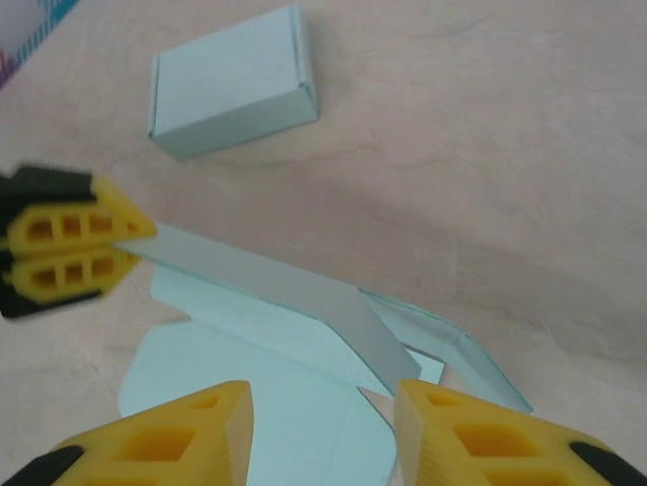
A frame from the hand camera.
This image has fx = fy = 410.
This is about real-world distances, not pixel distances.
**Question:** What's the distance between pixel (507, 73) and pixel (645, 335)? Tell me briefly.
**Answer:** They're about 8.5 inches apart.

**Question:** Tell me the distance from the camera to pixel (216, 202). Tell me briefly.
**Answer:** Maybe 14.7 inches.

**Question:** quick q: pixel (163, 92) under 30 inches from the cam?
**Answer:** yes

